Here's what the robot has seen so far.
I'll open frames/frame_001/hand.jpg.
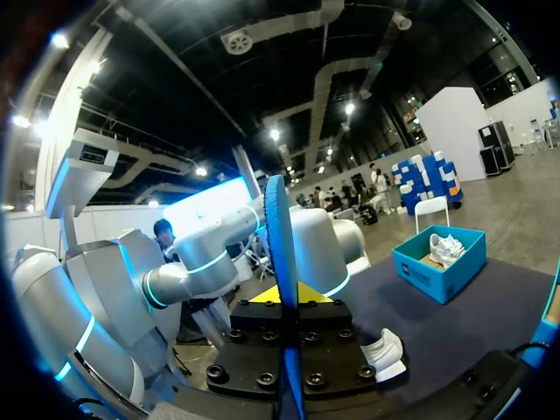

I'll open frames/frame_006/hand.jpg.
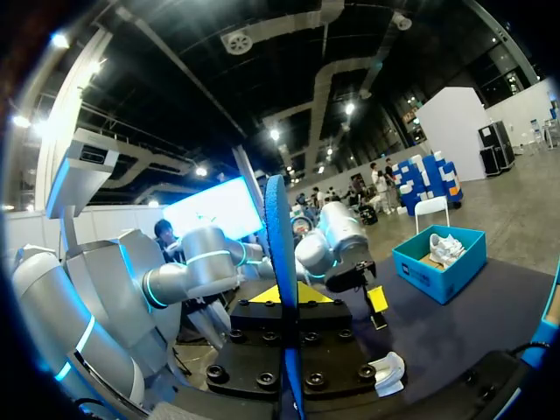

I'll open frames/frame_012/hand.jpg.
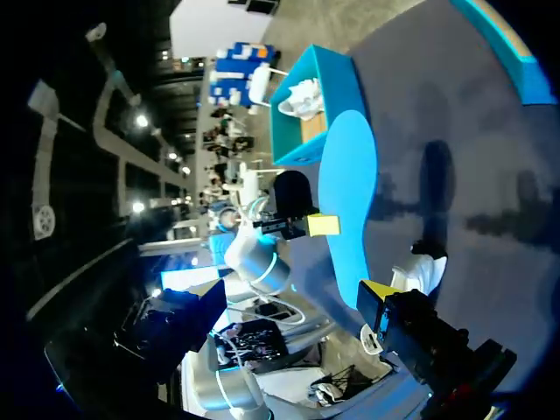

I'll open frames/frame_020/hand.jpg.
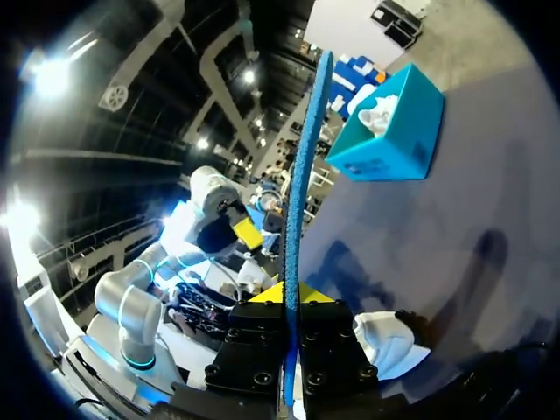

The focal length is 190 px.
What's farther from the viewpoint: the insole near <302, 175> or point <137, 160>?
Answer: point <137, 160>
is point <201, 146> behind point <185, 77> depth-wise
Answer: yes
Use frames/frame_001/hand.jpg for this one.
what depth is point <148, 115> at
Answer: 2.82 m
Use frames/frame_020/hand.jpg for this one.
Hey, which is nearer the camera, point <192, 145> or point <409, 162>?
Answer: point <409, 162>
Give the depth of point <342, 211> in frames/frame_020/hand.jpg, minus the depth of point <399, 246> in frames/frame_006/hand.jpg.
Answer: -0.12 m
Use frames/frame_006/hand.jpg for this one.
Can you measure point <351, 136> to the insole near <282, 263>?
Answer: 8.12 m
